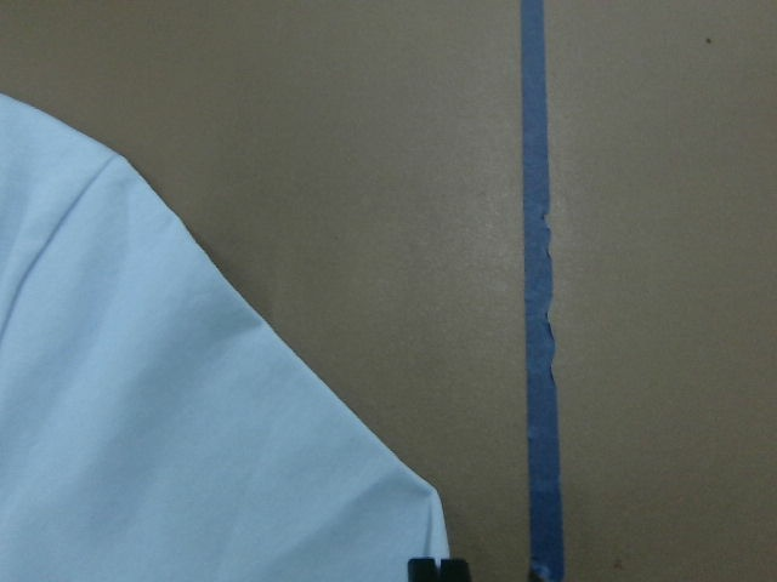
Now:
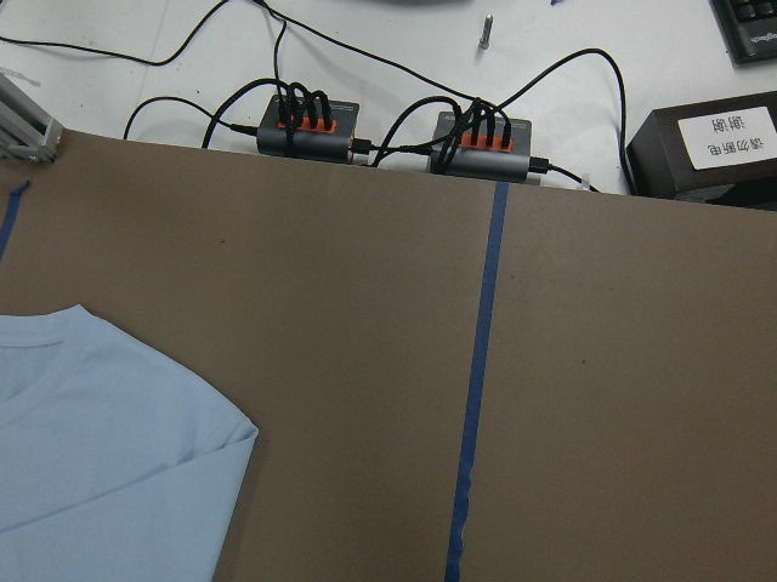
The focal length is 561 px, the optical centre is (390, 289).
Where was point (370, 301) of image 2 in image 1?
out of view
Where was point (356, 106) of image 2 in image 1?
out of view
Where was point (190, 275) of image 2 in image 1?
out of view
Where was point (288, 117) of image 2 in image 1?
out of view
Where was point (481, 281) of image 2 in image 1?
out of view
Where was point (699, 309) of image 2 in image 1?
out of view
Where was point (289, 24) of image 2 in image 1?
out of view
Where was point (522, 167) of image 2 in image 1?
out of view
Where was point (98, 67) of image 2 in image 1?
out of view
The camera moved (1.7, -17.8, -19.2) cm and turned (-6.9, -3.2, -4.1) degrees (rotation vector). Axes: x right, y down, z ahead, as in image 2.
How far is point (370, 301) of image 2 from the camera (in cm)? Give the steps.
Same point in image 1: out of view, so can't triangulate
Depth: about 43.5 cm
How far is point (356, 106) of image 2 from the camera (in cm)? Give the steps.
Same point in image 1: out of view, so can't triangulate
Depth: about 57.1 cm
